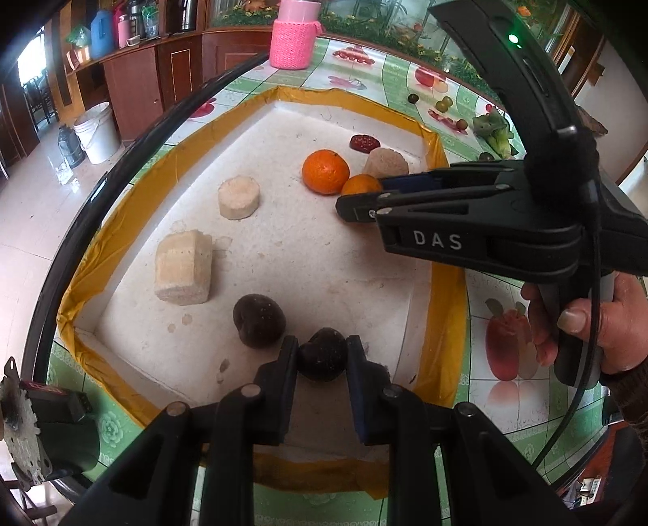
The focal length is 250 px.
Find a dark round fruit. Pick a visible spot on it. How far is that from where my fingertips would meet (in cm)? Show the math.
Where the fingertips would meet: at (319, 343), depth: about 13.1 cm
Dark round fruit: at (259, 320), depth: about 11.4 cm
Ahead = object depth - fingertip depth = 11.4 - 13.1 = -1.7 cm
Right of the fingertips: about -2.8 cm
Down from the fingertips: about -1.5 cm
Straight-line distance = sqrt(ahead^2 + right^2 + down^2) = sqrt((-1.7)^2 + (-2.8)^2 + (-1.5)^2) = 3.6 cm
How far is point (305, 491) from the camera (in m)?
0.06
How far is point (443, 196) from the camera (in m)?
0.09
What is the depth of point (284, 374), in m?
0.09
